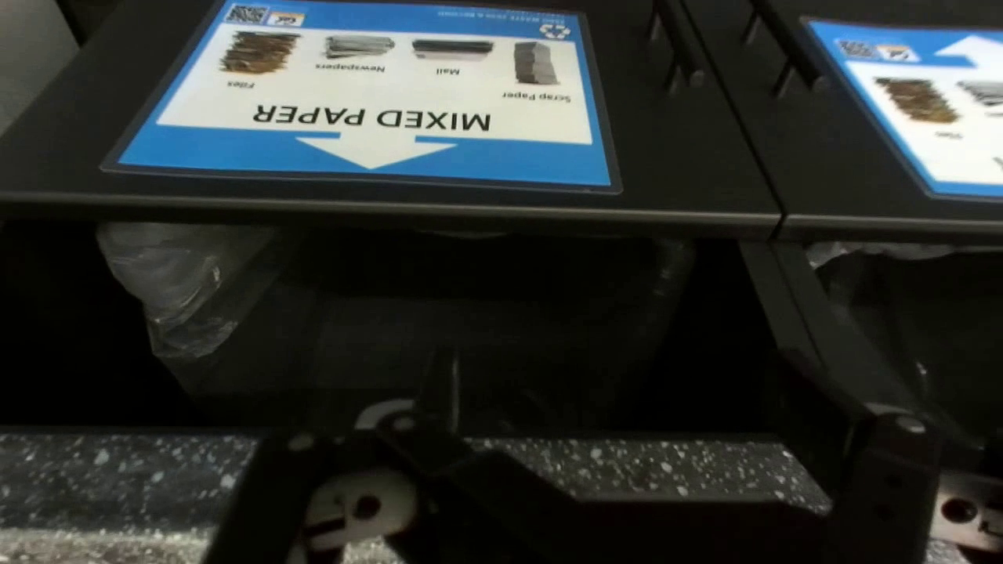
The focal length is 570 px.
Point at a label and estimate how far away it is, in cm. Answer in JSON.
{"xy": [322, 88], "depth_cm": 38.1}
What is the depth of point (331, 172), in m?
0.327
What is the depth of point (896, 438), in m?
0.110
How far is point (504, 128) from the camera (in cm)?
36.4
